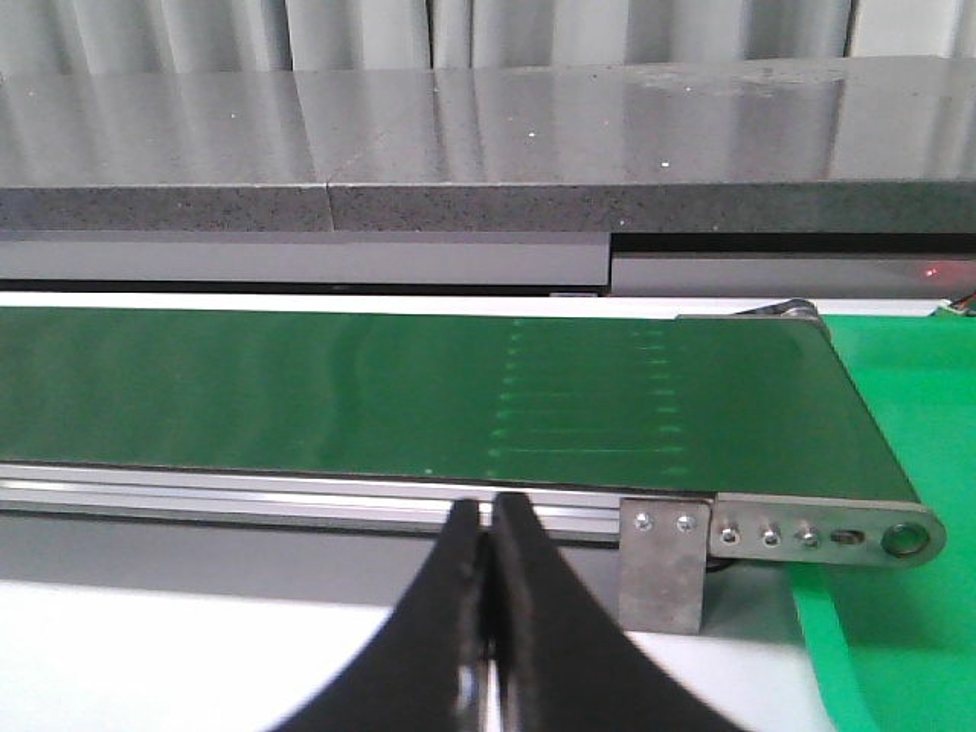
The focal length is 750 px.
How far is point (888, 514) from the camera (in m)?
0.28
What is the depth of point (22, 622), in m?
0.34
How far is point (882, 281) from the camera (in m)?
0.58
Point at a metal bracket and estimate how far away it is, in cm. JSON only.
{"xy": [671, 561], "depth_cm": 30.1}
